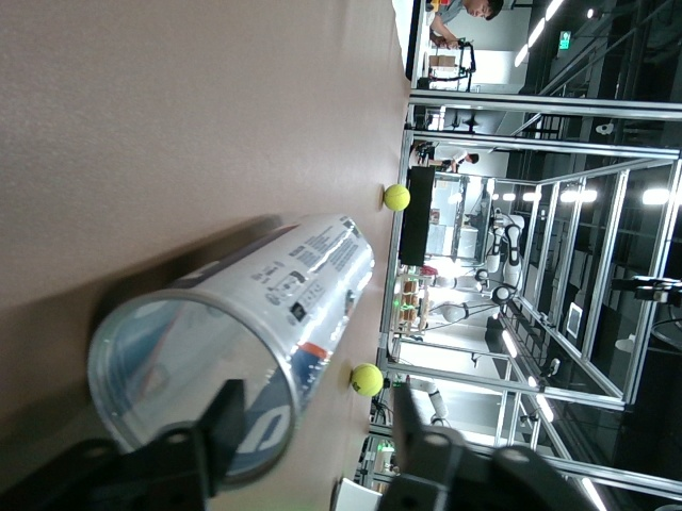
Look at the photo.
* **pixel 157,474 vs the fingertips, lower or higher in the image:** Lower
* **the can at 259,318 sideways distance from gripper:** Left: 0.7 inches
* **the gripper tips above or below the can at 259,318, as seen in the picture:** Below
